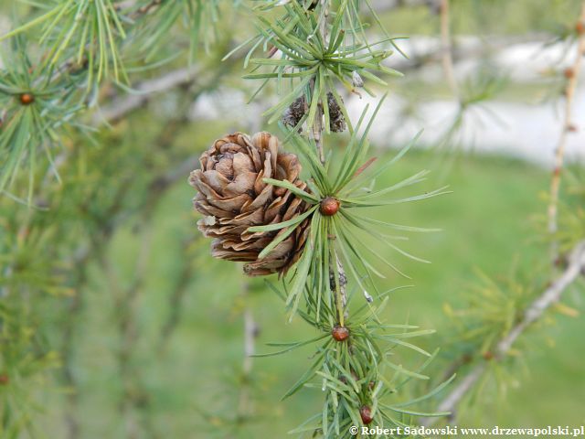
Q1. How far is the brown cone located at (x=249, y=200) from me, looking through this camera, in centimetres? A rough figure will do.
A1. About 19 centimetres from the camera.

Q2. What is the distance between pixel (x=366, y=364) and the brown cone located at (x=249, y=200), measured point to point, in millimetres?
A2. Around 42 millimetres.

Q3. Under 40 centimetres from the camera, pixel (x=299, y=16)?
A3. yes

